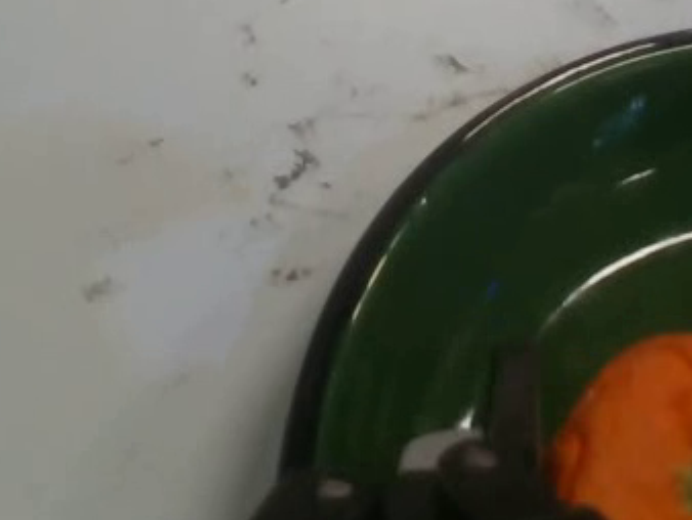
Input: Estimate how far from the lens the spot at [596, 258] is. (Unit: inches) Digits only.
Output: 10
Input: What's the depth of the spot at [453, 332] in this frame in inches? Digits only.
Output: 9
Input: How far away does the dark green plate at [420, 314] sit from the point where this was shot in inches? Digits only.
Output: 9
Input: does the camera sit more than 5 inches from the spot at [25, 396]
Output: yes
